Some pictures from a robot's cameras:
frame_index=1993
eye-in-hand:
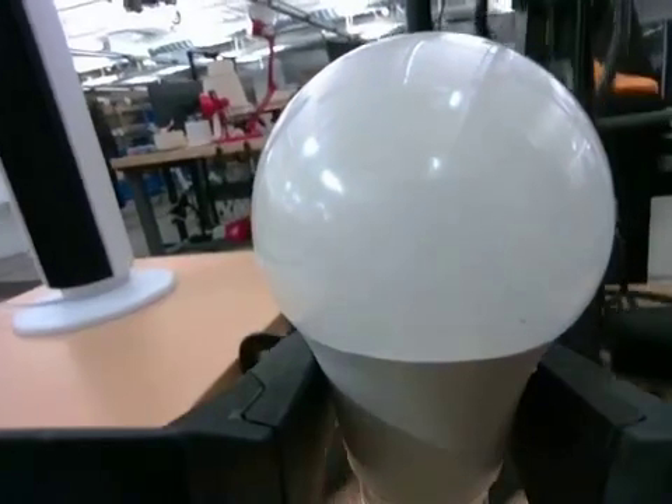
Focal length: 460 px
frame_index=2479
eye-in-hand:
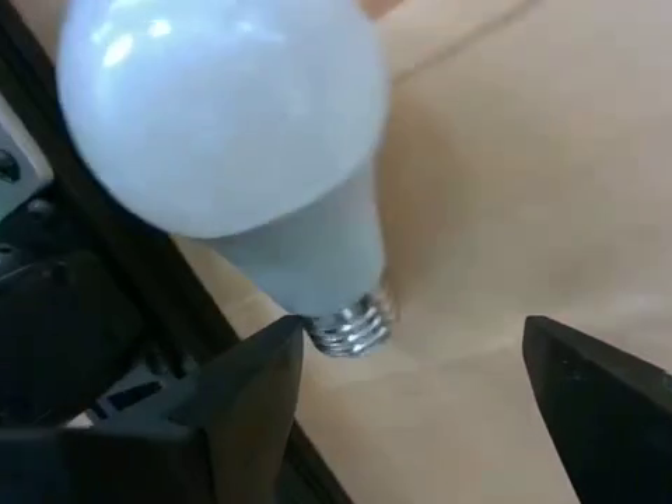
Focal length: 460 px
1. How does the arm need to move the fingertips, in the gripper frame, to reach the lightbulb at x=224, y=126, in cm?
3.0 to the left / 5.1 up / 3.4 back
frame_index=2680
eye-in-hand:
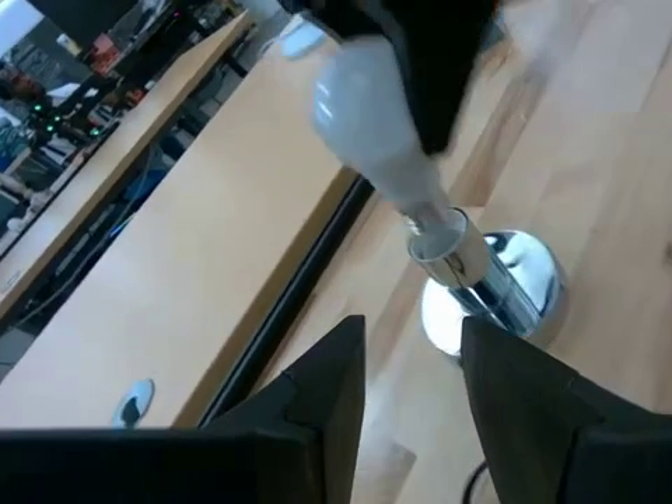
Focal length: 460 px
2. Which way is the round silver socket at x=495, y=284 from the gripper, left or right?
right
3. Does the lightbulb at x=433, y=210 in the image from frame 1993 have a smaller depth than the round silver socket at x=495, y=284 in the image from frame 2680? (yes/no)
Yes.
